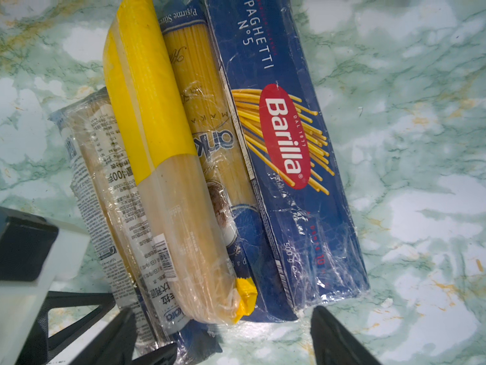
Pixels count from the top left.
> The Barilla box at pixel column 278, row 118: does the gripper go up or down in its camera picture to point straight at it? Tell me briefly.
It's up.
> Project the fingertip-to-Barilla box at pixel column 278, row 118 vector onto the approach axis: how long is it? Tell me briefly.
About 12.1 cm along the axis.
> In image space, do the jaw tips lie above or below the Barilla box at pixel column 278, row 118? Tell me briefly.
In the photo, the jaw tips are below the Barilla box at pixel column 278, row 118.
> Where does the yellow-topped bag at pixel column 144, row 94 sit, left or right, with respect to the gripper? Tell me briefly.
left
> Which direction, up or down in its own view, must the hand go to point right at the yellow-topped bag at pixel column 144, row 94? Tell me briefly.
I'd say up.
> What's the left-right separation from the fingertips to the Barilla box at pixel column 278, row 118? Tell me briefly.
About 4.7 cm to the right.
